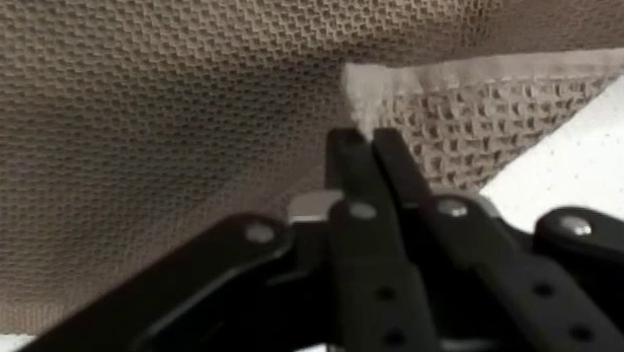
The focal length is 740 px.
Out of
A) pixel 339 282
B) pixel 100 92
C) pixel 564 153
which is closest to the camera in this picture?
pixel 339 282

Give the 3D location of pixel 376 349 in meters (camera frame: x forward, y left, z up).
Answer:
(0.089, -0.007, -0.020)

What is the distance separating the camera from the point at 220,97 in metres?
0.325

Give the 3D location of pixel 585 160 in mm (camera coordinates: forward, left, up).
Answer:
(422, -147, 10)

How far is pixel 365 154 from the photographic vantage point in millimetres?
154

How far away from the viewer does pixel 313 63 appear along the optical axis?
0.332 m

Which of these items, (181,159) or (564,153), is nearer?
(181,159)

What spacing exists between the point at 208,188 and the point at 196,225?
0.022 metres

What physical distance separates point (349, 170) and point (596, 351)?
6.3 centimetres

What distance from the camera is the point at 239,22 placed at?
30.8cm

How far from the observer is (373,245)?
0.114 metres

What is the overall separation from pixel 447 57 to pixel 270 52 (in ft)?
0.277

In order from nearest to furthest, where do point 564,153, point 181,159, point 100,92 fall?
point 100,92
point 181,159
point 564,153

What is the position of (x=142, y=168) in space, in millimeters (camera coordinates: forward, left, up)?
(330, 77, 3)

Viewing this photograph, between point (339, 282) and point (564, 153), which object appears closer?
point (339, 282)

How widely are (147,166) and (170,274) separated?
0.227 meters

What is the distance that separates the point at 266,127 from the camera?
0.342 meters

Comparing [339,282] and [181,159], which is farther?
[181,159]

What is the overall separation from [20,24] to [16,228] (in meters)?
0.097

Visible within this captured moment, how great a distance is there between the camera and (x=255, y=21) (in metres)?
0.309

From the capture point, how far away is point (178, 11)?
0.971ft

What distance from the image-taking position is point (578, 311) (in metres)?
0.098

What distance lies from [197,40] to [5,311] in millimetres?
162
